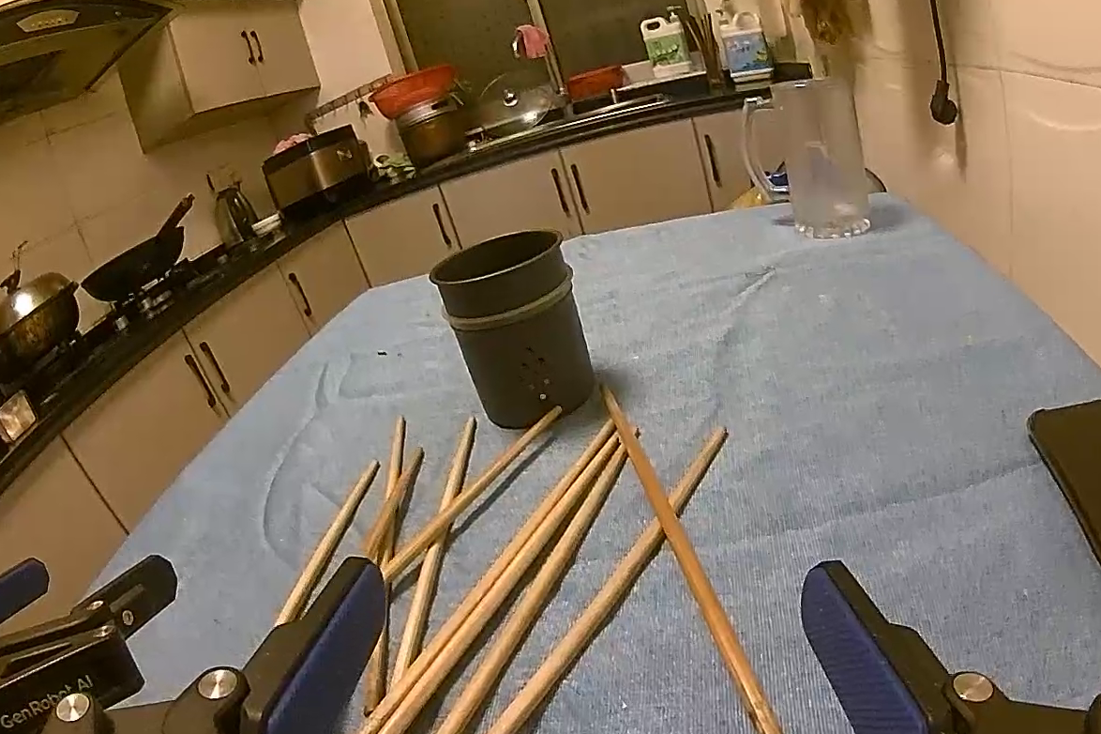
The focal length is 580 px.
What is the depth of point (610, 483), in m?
0.285
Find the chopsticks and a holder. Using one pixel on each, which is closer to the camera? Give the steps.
Chopsticks: pixel (523, 616), depth ≈ 22.1 cm
Holder: pixel (514, 344), depth ≈ 32.1 cm
Compare the depths: 22.1 < 32.1
Closer to the camera: chopsticks
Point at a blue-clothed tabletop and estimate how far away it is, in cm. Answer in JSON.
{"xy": [884, 413], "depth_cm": 27.4}
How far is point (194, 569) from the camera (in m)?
0.304
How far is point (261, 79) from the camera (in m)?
1.523
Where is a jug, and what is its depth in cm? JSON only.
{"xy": [822, 160], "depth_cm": 46.9}
